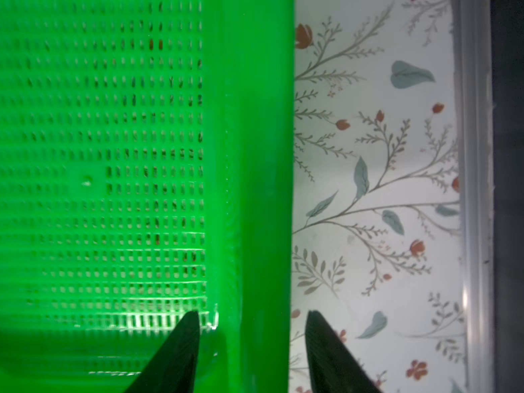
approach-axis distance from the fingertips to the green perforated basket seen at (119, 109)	0.109 meters.
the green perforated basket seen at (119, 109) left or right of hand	Left.
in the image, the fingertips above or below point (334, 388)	Above.
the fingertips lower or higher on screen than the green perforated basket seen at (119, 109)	Lower.
